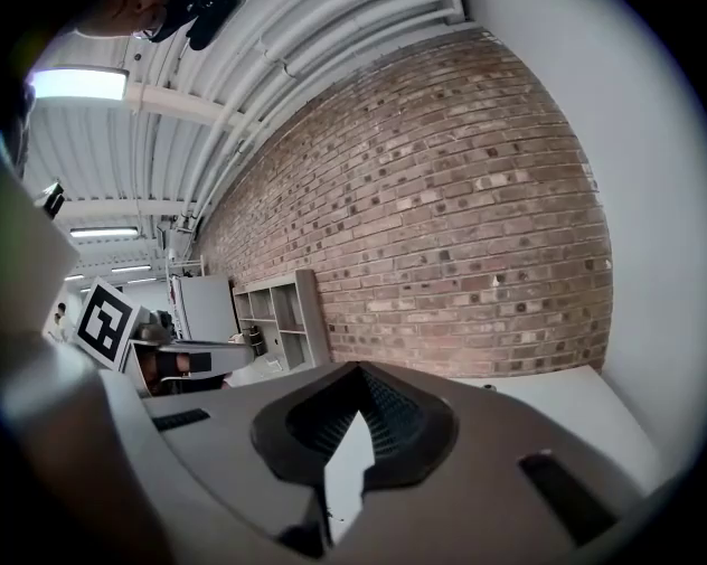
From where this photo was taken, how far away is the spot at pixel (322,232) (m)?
0.873
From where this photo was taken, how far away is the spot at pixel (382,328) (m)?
0.757
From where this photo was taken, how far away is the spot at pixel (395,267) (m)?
0.690
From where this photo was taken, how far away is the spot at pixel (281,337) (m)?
0.963
